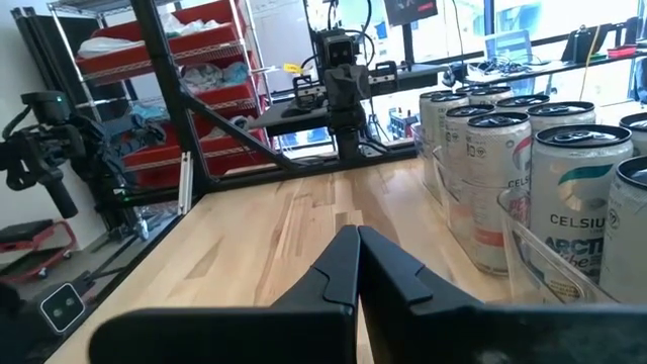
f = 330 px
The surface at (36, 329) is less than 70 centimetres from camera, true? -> Yes
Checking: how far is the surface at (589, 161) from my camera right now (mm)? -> 206 millimetres
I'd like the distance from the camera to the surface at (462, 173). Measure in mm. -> 335 millimetres
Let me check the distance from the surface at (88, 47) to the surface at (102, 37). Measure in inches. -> 4.4 inches
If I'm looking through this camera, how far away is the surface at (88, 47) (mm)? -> 2225 millimetres
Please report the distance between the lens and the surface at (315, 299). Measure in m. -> 0.061 metres
